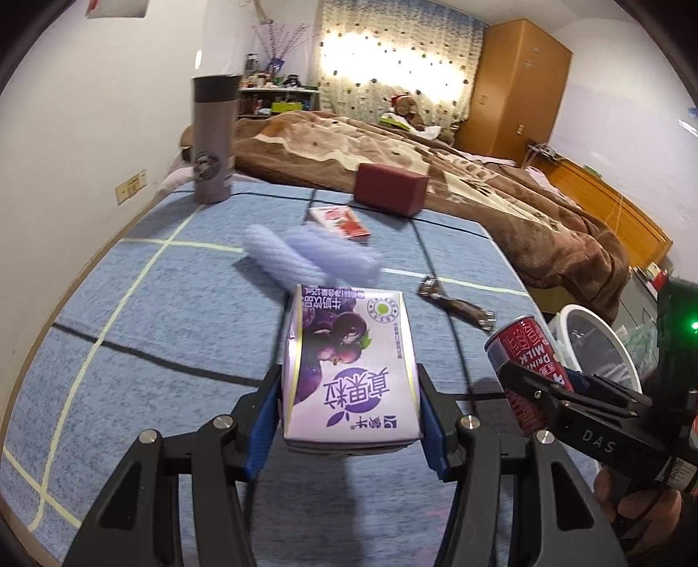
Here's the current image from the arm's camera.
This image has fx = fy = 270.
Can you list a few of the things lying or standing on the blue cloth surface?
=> Drink carton, red can, tumbler, dark red box
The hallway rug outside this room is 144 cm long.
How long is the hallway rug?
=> 144 cm
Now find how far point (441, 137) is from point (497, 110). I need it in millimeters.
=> approximately 672 mm
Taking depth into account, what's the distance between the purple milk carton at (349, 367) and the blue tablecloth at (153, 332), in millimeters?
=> approximately 183 mm
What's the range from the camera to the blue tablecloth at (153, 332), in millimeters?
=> approximately 182 mm
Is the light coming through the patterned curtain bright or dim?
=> Bright
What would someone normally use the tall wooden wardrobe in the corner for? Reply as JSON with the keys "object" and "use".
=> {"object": "wardrobe", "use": "storing clothes"}
